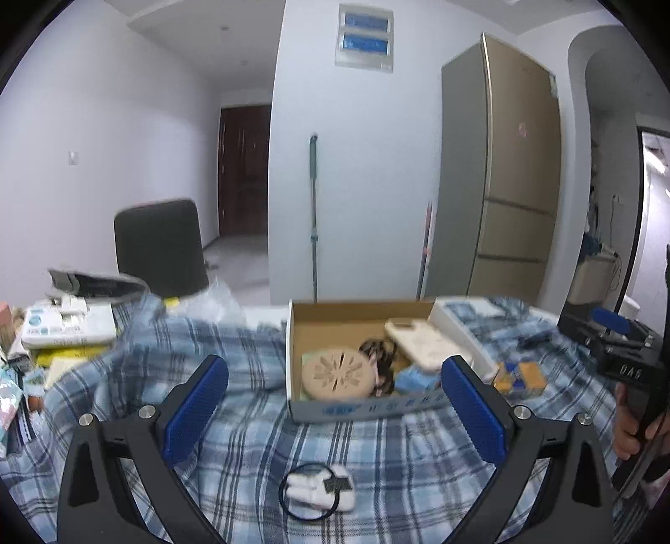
<question>How far into the scene is the surface at (233, 108), counting from the camera (metres)? Roughly is fine. Just the number.</question>
<answer>3.12</answer>
<question>Taking depth into account, what's the distance between the surface at (290, 310) and the surface at (233, 108) (metres)? Roughly is fine. Just the number.</question>
<answer>4.20</answer>
<question>what depth is the surface at (508, 350) at
(in metres) Roughly is fine. Just the number.</question>
<answer>0.34</answer>
<question>Distance of the surface at (129, 405) from the lens (metres)? Roughly is fine. Just the number.</question>
<answer>0.17</answer>
<question>How much distance lies between the surface at (285, 88) and the surface at (340, 454), point to point (metres)? Roughly is fine. Just the number.</question>
<answer>1.48</answer>
<question>Is the separation between the surface at (285, 88) and the camera under 0.4 metres? Answer yes or no.</question>
<answer>No.</answer>
